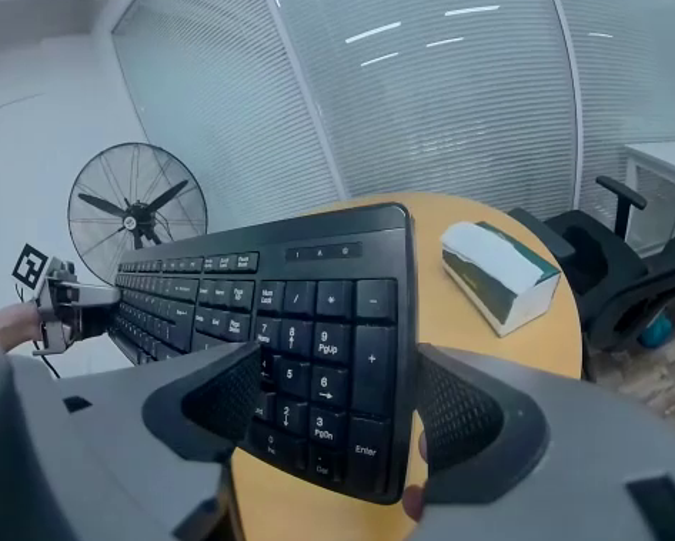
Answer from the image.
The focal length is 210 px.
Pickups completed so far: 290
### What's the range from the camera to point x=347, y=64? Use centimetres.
roughly 57.9 centimeters

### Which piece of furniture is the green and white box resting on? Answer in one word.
Table

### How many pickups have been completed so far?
So far, 290 pickups have been completed.

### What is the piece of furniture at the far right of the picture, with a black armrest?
It is a black office chair.

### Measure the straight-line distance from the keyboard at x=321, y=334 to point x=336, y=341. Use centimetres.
roughly 0.8 centimeters

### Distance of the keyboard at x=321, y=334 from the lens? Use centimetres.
roughly 10.3 centimeters

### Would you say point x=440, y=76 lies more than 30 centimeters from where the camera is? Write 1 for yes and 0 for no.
1

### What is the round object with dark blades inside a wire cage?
It is a fan.

